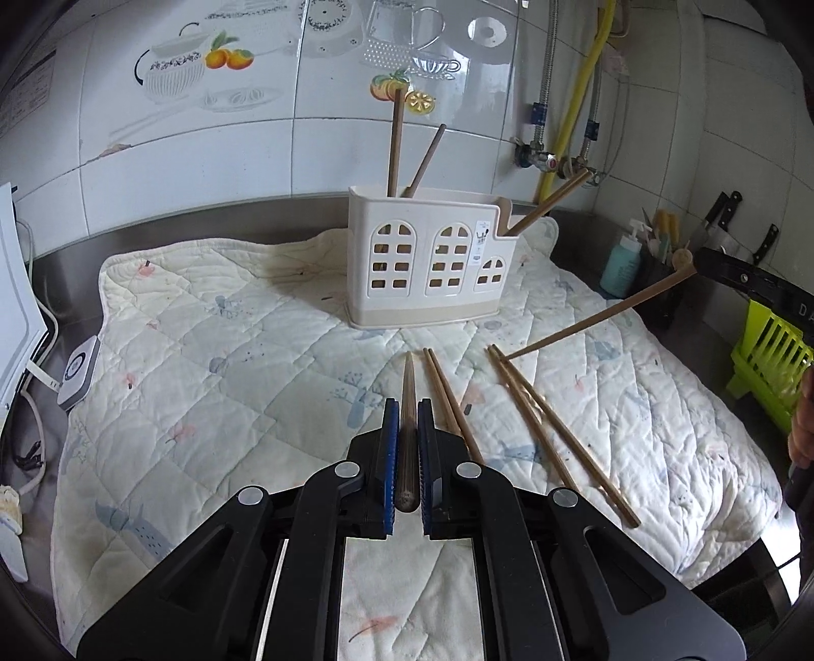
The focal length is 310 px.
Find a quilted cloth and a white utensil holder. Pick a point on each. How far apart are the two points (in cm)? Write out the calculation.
Quilted cloth: pixel (235, 375), depth ≈ 25.6 cm
White utensil holder: pixel (431, 258), depth ≈ 31.4 cm
Gap in the image plane ≈ 21.6 cm
Depth gap = 31.4 − 25.6 = 5.8 cm
Straight-line distance = √(gap in the image plane² + depth gap²) = √(21.6² + 5.8²) = 22.4 cm
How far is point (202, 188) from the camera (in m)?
0.317
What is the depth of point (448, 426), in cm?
24.1
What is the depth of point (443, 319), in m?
0.365
